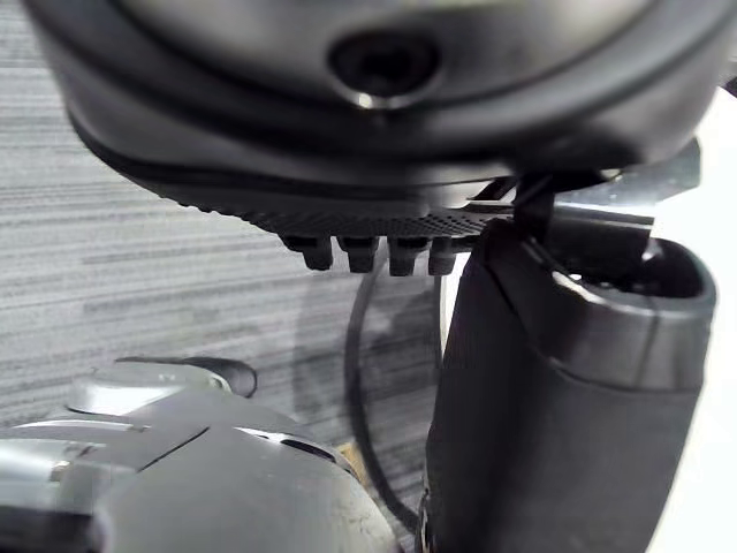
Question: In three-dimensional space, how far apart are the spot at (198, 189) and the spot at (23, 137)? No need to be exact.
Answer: 72 centimeters

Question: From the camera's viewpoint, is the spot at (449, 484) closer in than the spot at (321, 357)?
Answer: Yes

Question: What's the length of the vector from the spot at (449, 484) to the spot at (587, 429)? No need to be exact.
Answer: 3 centimeters

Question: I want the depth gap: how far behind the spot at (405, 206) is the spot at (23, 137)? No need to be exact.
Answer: 44 centimeters

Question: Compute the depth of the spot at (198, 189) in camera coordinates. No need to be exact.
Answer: 6 centimeters

